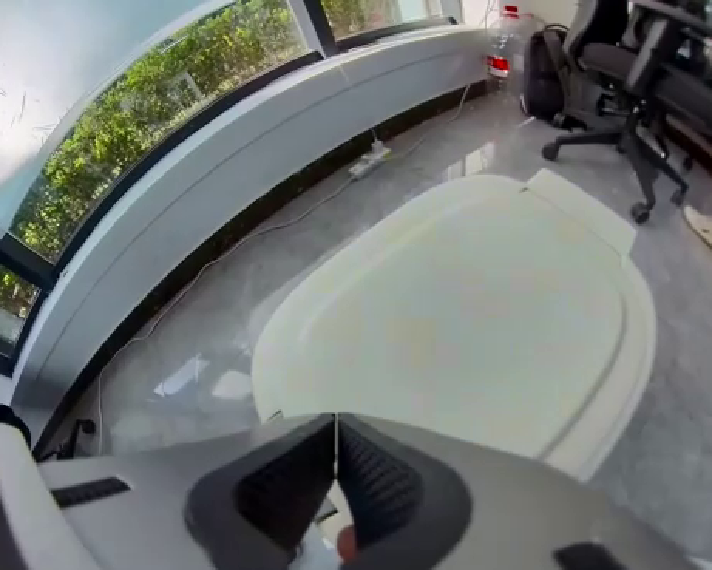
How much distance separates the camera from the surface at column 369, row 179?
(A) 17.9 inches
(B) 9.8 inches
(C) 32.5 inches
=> C
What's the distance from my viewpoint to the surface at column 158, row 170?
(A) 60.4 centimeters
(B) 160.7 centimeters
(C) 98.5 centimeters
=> A
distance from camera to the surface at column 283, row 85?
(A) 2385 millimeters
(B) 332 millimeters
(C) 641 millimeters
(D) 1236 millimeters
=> C
